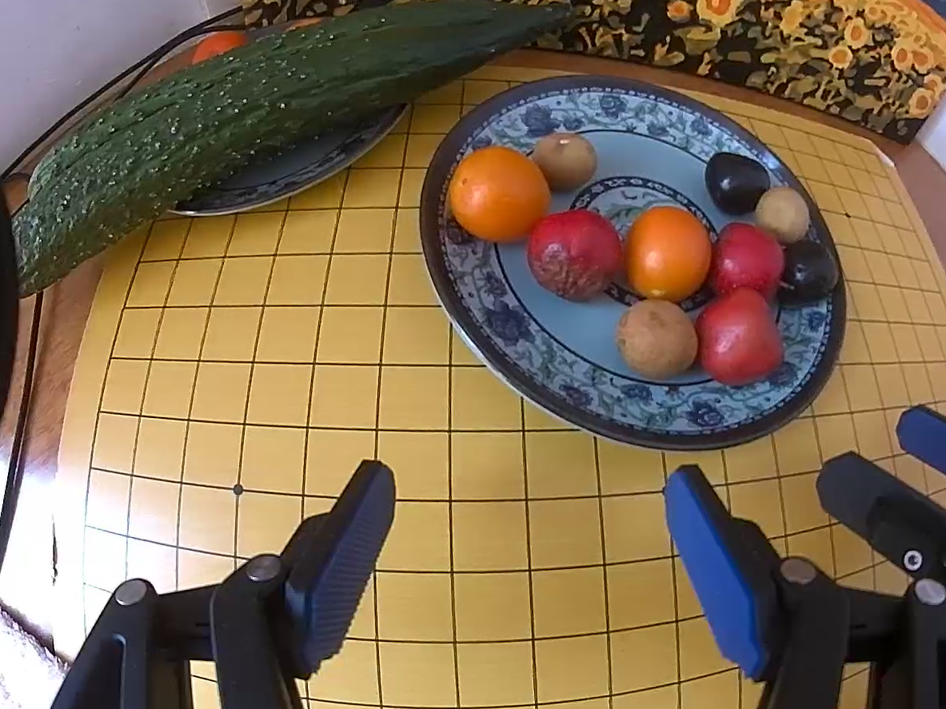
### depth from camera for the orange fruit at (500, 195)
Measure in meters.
Around 0.153 meters.

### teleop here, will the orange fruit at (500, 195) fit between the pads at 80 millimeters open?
Yes.

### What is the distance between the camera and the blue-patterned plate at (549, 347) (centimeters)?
Around 16.1 centimeters.

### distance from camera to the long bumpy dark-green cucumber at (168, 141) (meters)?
Around 0.128 meters.

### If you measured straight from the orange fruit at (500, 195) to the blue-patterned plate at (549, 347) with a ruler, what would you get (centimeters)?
Around 5.2 centimeters.

